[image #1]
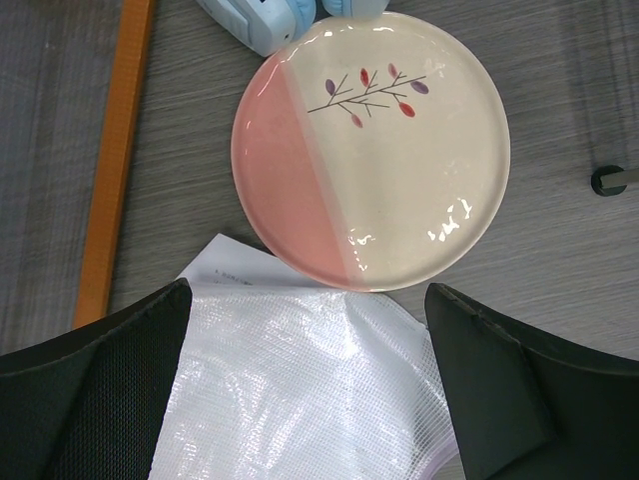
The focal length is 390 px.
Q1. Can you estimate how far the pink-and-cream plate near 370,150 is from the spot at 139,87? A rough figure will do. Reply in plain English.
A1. I get 18 centimetres.

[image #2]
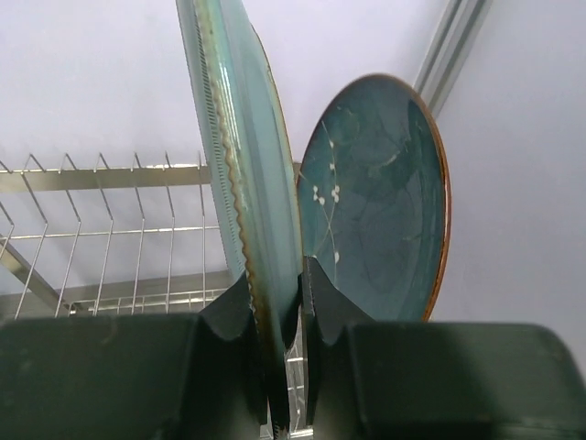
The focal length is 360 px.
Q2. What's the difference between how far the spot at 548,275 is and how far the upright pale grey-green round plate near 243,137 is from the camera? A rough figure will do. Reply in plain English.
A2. It's 24 centimetres farther away.

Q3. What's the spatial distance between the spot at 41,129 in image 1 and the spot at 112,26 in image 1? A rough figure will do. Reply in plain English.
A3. About 10 centimetres, straight-line.

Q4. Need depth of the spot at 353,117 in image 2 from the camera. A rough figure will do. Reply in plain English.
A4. I'd say 26 centimetres.

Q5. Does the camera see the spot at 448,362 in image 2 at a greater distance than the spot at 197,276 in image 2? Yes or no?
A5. no

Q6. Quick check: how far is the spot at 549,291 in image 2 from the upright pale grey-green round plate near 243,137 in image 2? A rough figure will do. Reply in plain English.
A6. Looks like 35 centimetres.

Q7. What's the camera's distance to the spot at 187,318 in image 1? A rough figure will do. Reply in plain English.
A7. The camera is 15 centimetres from the spot at 187,318 in image 1.

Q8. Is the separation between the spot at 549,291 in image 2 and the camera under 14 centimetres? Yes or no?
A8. no

